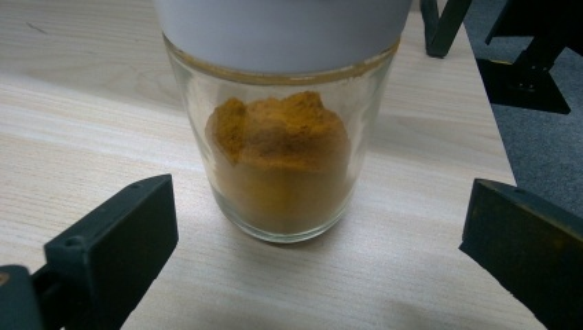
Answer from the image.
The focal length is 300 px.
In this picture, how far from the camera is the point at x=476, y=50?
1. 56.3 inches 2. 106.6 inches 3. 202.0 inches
1. 56.3 inches
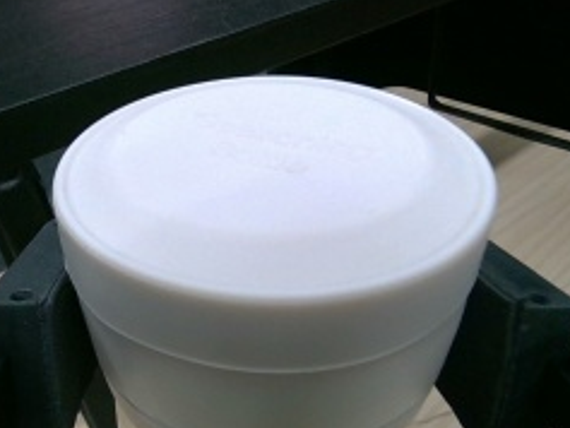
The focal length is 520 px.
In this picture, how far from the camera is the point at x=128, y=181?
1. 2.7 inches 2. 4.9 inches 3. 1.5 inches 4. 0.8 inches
1. 2.7 inches
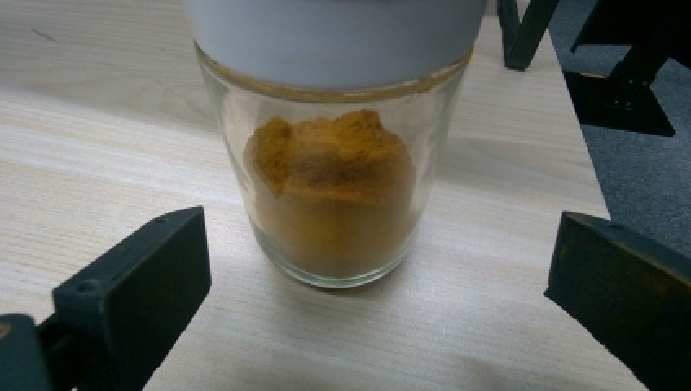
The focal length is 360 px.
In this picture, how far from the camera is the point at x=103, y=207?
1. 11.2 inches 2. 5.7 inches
2. 5.7 inches
